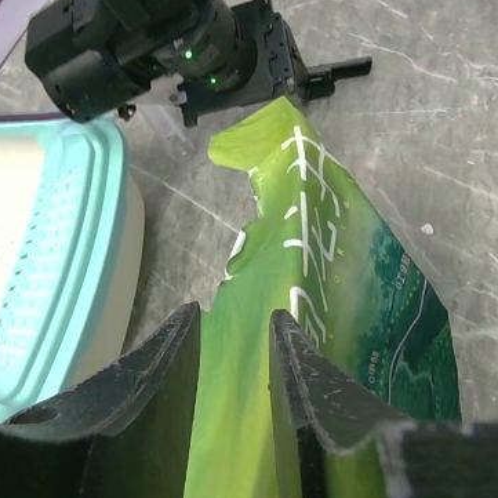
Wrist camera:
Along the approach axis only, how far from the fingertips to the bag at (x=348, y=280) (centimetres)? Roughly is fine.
7 cm
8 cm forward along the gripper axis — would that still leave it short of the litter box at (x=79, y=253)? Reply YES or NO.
YES
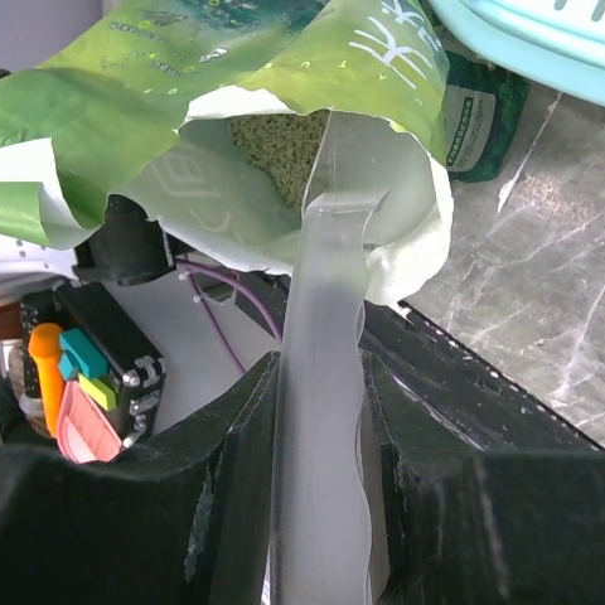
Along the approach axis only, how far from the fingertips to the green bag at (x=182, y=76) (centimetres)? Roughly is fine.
10 cm
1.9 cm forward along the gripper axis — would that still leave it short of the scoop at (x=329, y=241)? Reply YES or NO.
YES
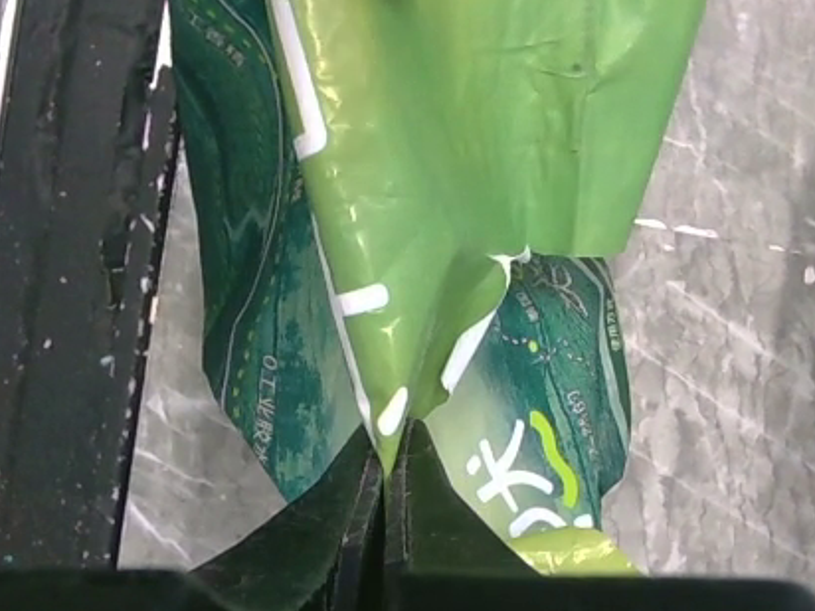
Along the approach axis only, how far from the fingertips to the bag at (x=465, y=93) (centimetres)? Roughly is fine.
4 cm
